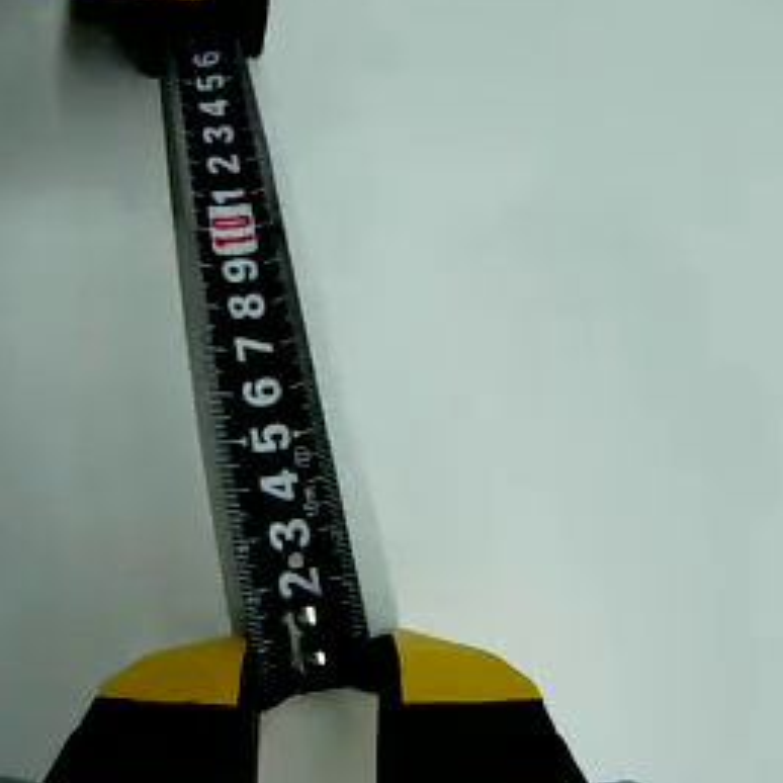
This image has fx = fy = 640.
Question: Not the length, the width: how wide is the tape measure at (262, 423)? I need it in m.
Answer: 0.024 m

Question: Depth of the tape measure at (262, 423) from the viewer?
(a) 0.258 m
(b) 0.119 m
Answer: (b) 0.119 m

